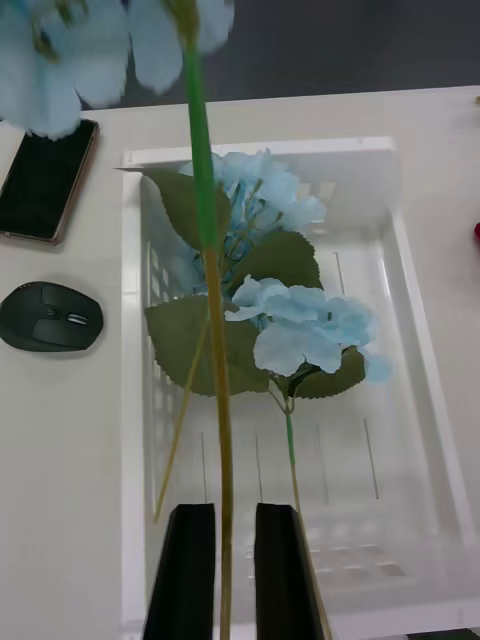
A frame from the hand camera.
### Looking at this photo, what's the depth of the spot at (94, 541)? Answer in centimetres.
~35 centimetres.

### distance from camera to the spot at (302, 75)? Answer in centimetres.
~52 centimetres.

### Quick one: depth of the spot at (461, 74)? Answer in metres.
~0.52 metres.

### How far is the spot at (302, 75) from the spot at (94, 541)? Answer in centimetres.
~60 centimetres.

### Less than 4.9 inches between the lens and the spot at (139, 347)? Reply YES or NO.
NO.

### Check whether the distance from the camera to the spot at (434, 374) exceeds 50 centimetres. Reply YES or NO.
NO.

